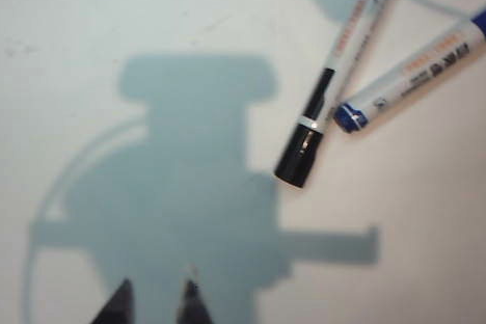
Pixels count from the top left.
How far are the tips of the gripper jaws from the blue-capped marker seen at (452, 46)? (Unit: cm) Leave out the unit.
20.5

